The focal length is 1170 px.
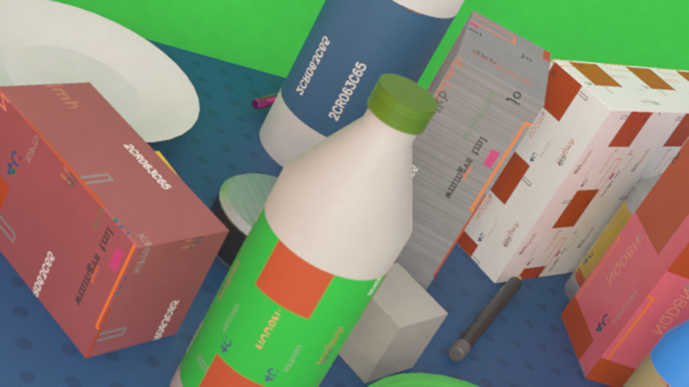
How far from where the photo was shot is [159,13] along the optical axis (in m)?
1.212

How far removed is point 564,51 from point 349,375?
2.572 feet

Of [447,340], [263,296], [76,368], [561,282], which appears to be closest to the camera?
[263,296]

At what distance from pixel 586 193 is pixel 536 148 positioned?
5.6cm

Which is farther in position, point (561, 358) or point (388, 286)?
point (561, 358)

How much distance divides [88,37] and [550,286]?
40.2 centimetres

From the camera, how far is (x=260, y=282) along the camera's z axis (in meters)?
0.560

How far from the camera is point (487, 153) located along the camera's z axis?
74.7 cm

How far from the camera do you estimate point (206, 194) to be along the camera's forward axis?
79.4cm

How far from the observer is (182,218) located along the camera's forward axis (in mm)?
614

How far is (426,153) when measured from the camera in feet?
2.477

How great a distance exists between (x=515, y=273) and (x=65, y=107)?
38.5 cm

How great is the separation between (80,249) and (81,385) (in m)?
0.069

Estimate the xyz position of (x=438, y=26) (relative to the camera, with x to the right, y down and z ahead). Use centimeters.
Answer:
(6.6, -11.7, 82.0)

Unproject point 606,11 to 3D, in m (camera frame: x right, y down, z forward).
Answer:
(0.306, -0.213, 1.373)

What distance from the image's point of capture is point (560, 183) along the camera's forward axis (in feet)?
2.730

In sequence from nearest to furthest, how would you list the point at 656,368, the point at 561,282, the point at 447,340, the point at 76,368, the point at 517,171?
1. the point at 76,368
2. the point at 656,368
3. the point at 447,340
4. the point at 517,171
5. the point at 561,282

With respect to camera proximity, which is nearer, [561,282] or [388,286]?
[388,286]

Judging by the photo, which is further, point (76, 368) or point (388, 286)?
point (388, 286)

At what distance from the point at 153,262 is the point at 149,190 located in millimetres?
45

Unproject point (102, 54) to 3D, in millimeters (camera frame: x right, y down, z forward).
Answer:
(-180, -103, 872)

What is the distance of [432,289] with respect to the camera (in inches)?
32.63

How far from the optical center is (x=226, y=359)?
0.581 metres
